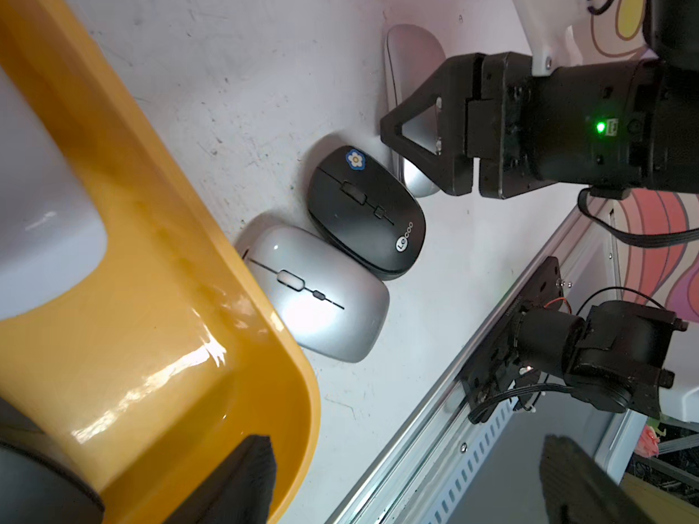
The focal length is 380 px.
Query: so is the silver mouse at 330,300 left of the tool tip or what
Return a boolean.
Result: true
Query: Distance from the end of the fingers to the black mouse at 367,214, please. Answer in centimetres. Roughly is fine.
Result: about 15cm
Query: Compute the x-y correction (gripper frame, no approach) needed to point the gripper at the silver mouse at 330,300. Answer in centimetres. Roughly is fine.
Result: 4cm to the left and 4cm down
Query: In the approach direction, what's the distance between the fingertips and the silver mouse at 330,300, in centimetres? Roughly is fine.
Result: about 12cm
